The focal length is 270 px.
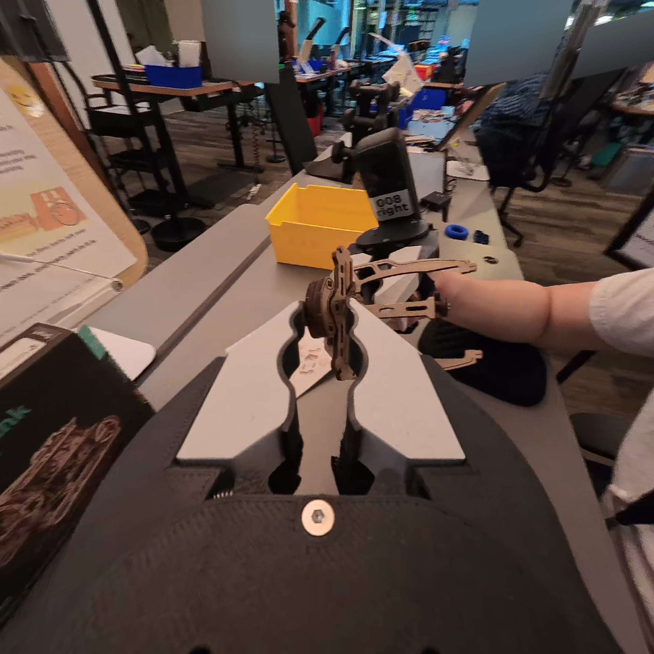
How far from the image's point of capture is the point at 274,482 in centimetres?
30.3

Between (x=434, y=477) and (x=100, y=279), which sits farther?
(x=100, y=279)

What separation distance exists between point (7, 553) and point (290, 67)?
64.97 inches

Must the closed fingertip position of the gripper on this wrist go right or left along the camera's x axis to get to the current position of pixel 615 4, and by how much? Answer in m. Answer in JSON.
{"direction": "right", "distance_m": 4.301}

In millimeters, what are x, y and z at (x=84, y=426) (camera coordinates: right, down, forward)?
(-220, 90, 249)

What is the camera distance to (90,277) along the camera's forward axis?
29.7 cm

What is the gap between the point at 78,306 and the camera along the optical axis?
279 mm

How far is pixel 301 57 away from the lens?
3.53 metres

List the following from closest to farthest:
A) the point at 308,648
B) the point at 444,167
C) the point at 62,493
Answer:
the point at 308,648, the point at 62,493, the point at 444,167

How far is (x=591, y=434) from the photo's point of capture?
0.48 meters

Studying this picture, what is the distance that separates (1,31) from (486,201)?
98.92 inches

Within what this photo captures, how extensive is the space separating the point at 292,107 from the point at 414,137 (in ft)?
2.38

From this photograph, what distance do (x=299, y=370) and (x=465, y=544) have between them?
36.2 centimetres

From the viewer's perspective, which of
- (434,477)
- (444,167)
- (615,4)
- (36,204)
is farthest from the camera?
(615,4)

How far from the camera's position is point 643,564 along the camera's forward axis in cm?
28.8

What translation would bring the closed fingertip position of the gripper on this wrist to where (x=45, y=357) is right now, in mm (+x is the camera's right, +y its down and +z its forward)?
(-209, 37, 52)

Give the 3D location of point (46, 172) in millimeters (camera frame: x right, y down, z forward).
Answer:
(-276, -152, 270)

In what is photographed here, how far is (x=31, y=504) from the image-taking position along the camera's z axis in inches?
8.61

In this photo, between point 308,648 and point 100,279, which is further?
point 100,279

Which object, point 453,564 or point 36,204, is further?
point 36,204

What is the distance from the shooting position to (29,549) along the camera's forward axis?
227 mm

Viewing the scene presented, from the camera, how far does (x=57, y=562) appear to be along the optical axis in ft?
0.82

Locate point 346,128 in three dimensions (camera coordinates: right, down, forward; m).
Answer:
(0.071, -0.733, 1.015)

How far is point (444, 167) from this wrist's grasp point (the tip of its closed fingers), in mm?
1421

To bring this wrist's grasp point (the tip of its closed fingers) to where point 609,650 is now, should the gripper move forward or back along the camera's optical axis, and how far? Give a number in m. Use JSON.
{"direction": "back", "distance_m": 0.113}

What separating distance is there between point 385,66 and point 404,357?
22.542 ft

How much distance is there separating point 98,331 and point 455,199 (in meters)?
1.11
